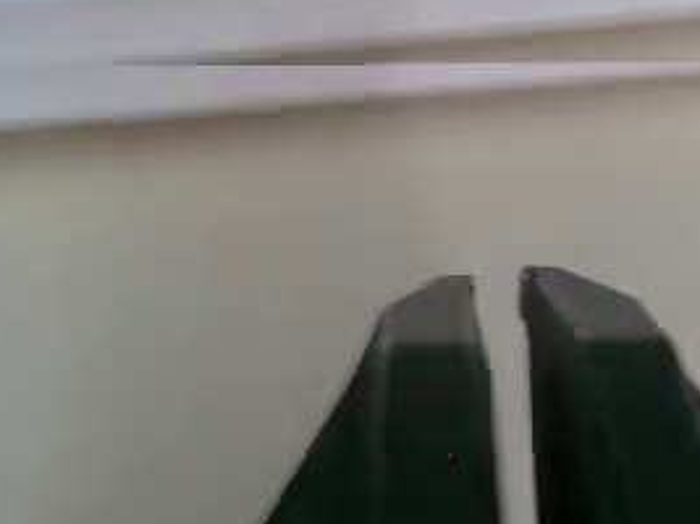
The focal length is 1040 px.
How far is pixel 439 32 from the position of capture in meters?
0.150

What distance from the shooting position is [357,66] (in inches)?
6.13

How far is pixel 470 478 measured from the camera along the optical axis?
0.212ft

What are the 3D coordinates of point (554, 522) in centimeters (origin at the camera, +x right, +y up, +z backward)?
(1.5, -1.9, -7.4)

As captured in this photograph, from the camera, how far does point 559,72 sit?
0.154m

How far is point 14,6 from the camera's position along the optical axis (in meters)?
0.148

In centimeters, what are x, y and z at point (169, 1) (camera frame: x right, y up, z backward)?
(-2.5, 3.6, -14.6)

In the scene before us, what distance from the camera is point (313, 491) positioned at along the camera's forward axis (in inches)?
2.65

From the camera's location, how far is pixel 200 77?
6.19 inches

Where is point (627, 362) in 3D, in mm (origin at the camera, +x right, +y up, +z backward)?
(19, -7, -71)

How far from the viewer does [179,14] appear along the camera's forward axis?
0.486ft

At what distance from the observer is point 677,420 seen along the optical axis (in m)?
0.067
